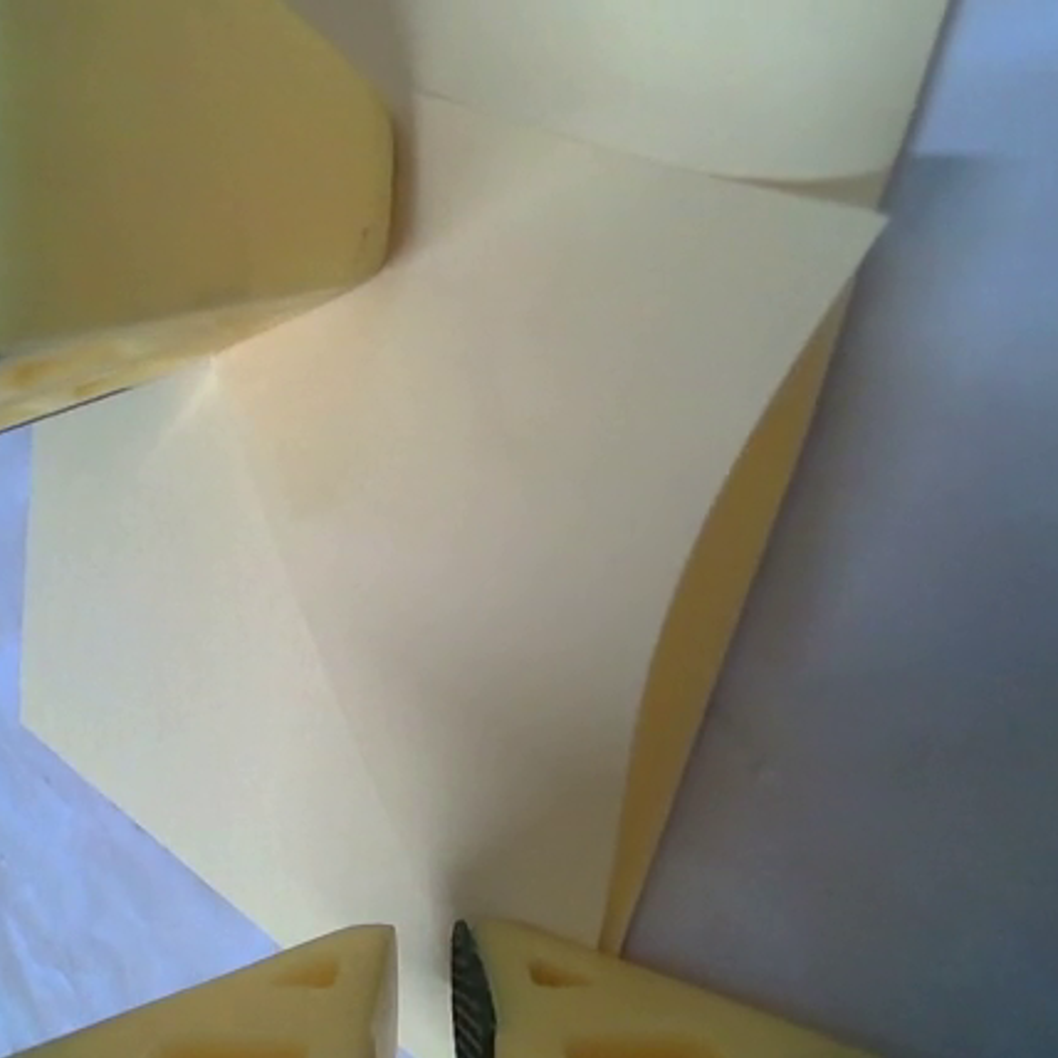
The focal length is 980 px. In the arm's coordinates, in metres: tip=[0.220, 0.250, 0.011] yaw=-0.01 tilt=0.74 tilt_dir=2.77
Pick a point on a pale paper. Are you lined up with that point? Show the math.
Pale paper: at (359, 567)
Going straight down, the gripper lands at: (462, 955)
Error right in the image ≈ -0.012 m
Error up in the image ≈ 0.038 m
Image right, in the arm's axes = (cos(yaw), sin(yaw)) = (cos(-0.01), sin(-0.01)) = (1.000, -0.010)
Image up, in the arm's axes = (-sin(yaw), cos(yaw)) = (0.010, 1.000)
Move = error right · image right + error up · image up = -0.012 · (1.000, -0.010) + 0.038 · (0.010, 1.000) = (-0.012, 0.038) m
Target = tip + move = (0.220, 0.250) + (-0.012, 0.038) = (0.208, 0.288) m
Distance to move = √((-0.012)² + 0.038²) = 0.040 m
Lined up (within 0.02 m)? 0.040 ≥ 0.02, so no
